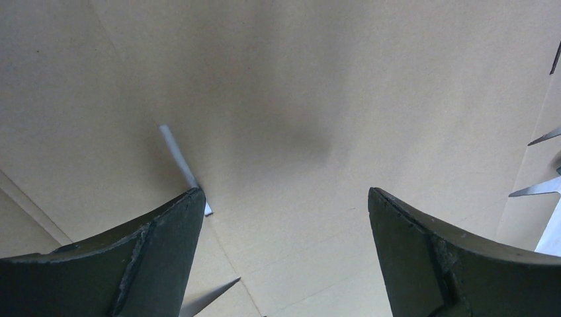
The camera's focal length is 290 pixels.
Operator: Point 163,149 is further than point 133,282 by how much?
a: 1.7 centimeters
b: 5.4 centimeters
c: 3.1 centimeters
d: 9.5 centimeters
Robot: b
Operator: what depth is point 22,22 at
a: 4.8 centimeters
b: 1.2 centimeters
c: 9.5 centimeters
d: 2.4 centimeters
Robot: c
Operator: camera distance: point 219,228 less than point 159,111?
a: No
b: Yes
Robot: a
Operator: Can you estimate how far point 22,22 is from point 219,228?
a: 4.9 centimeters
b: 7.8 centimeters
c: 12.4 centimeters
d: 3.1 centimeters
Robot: c
